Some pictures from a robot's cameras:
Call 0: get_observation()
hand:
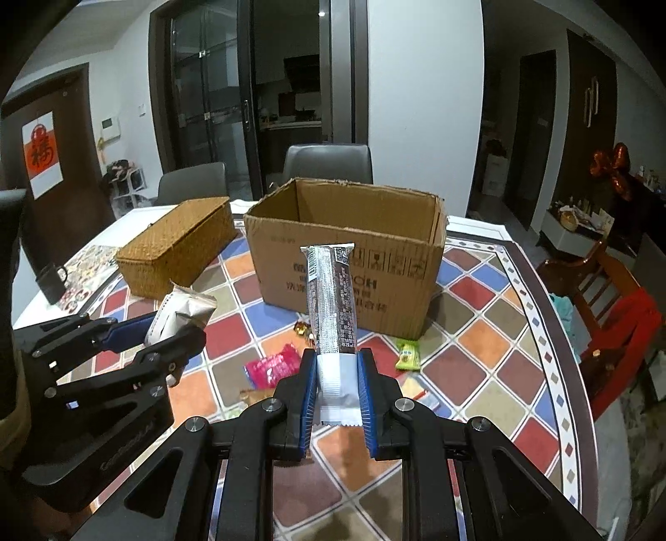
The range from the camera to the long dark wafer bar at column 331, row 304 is 12.9 centimeters.
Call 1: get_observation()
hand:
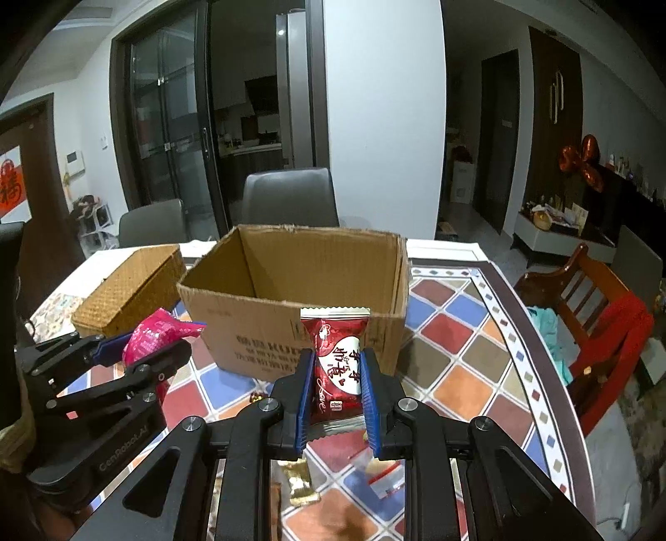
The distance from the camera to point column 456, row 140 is 295.9 centimeters.
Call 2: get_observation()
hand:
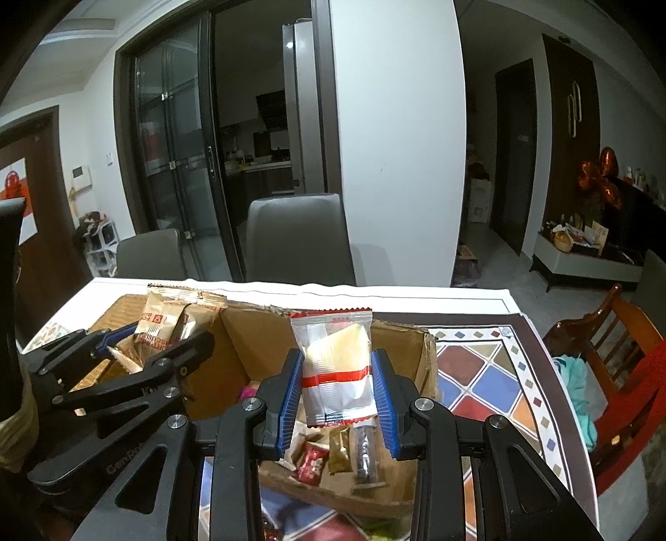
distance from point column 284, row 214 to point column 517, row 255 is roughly 247.7 centimeters
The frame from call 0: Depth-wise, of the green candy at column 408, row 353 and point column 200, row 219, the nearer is the green candy at column 408, row 353.
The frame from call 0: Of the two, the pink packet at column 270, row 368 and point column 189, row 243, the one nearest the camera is the pink packet at column 270, row 368.
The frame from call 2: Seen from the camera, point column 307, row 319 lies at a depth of 13.4 centimeters.
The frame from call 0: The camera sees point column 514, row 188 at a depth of 252.6 centimeters.
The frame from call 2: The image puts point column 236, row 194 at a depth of 309.3 centimeters.
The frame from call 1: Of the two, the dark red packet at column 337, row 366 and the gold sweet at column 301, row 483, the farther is the gold sweet.
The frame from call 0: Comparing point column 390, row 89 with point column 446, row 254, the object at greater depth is point column 390, row 89.
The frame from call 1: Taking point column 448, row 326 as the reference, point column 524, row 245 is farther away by 156.1 centimeters.
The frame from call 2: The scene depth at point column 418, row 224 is 121.6 centimeters.
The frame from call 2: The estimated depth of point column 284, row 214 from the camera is 91.4 centimeters.
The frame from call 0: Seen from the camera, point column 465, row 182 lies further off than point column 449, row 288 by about 80.9 centimeters.
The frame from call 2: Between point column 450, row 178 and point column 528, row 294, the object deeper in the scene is point column 528, row 294.
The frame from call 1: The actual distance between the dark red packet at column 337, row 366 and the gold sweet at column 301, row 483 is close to 19.7 centimeters.
